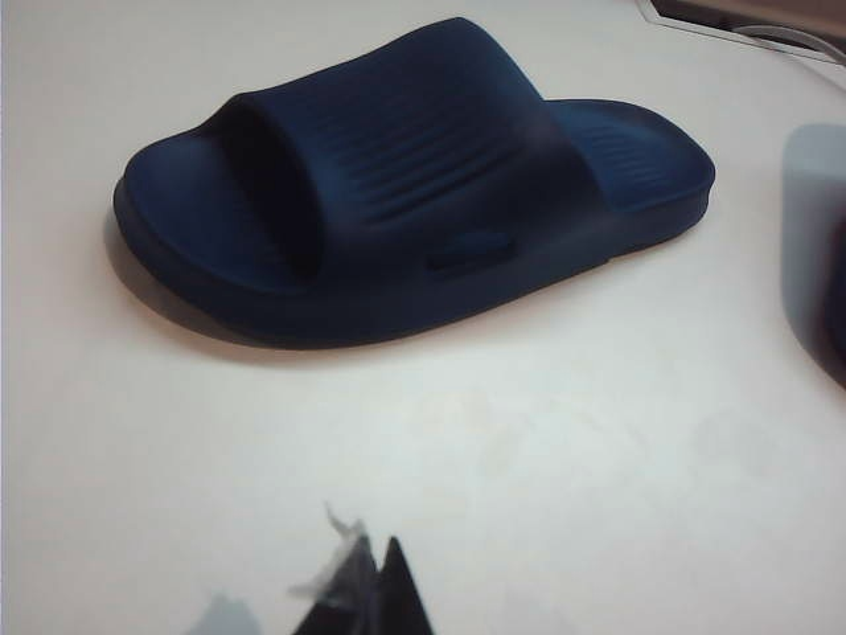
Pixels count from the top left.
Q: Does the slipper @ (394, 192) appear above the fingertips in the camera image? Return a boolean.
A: true
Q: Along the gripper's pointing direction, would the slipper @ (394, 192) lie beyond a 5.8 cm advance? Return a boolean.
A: true
